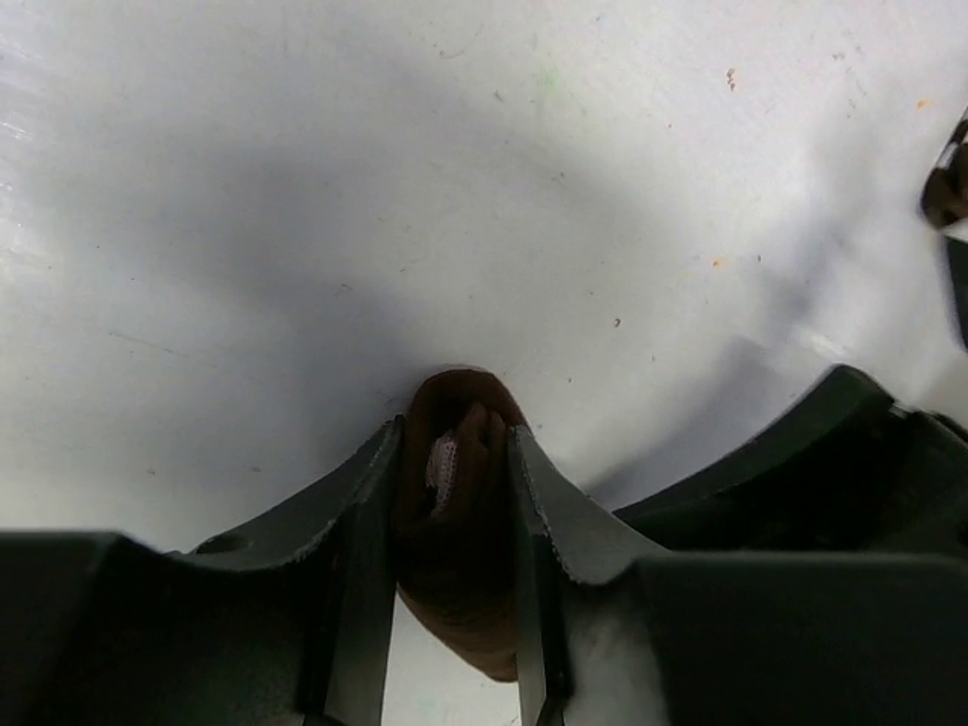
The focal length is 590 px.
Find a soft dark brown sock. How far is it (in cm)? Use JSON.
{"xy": [451, 533], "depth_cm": 13.5}
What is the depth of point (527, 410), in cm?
17.9
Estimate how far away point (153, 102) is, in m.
0.102
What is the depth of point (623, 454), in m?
0.212
